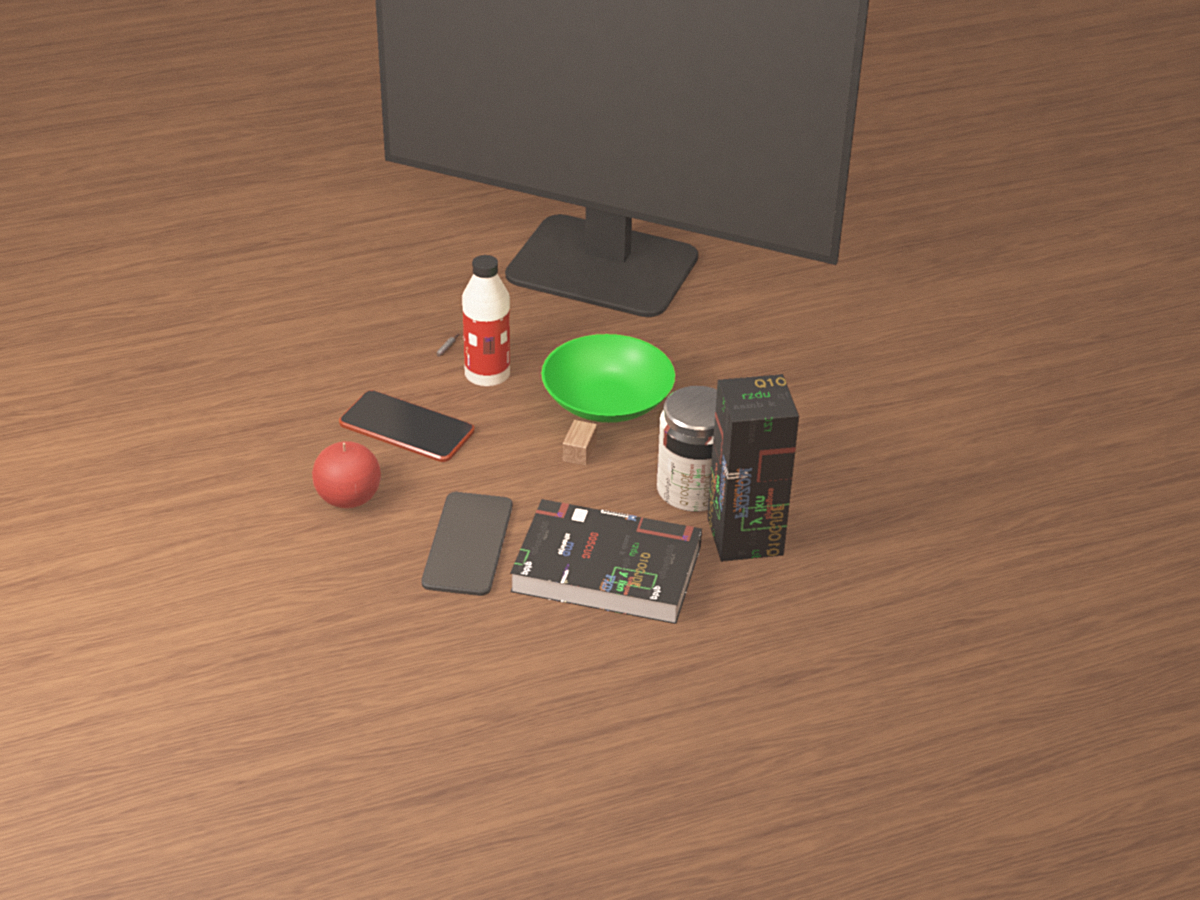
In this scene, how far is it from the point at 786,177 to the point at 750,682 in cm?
67.7

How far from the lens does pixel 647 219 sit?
7.940 feet

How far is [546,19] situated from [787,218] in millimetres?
377

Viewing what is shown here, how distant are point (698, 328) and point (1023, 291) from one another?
1.422ft

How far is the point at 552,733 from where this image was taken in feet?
6.16

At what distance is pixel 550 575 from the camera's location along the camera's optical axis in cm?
200.9

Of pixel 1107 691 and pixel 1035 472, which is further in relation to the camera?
pixel 1035 472

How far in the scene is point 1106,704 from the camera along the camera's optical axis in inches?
75.66

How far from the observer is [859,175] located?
268.5 centimetres

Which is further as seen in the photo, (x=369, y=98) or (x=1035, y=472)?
(x=369, y=98)

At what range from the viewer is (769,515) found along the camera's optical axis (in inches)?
80.22

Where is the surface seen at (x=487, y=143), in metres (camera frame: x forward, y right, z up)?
(2.442, -0.143, 0.390)

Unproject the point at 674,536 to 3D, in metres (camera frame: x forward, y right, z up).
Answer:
(2.059, 0.080, -0.093)

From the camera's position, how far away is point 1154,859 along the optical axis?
1.77 metres

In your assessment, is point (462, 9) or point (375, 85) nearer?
point (462, 9)

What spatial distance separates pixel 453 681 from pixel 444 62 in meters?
0.85

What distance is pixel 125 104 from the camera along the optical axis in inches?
110.06
